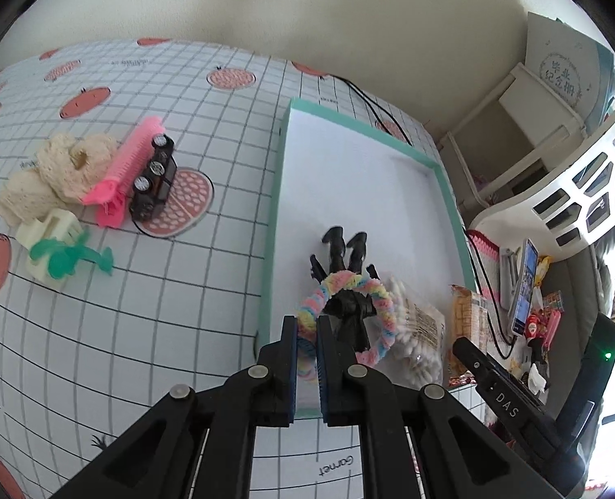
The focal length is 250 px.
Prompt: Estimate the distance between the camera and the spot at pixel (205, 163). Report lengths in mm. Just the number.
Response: 222

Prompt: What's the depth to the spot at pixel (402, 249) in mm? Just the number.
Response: 288

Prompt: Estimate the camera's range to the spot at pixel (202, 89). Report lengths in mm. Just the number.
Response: 270

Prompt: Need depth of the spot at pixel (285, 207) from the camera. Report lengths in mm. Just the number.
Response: 241

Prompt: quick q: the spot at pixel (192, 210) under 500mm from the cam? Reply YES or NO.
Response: YES

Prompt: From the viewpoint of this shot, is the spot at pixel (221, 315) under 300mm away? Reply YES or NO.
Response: YES

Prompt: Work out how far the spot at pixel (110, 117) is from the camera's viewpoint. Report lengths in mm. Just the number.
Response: 201

